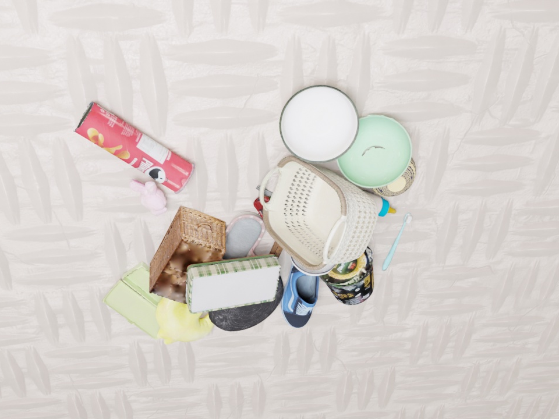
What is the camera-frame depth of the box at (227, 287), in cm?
116.9
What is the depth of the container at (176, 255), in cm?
120.3
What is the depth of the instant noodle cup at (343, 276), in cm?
128.1
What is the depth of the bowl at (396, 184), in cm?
116.3
